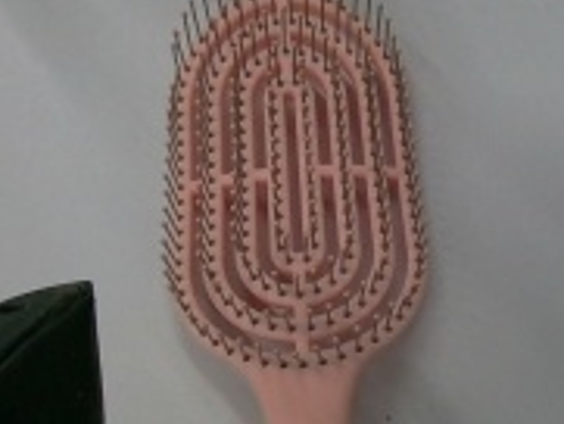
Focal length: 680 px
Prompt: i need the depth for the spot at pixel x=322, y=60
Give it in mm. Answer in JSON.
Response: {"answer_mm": 206}

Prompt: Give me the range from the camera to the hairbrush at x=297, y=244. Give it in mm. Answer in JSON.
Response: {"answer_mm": 187}

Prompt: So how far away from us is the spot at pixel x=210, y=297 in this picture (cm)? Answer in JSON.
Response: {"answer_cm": 18.3}

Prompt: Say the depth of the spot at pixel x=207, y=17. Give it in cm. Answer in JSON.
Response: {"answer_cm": 23.4}

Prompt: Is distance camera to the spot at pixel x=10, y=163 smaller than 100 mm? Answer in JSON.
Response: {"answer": false}

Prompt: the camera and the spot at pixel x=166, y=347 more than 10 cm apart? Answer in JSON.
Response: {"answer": true}

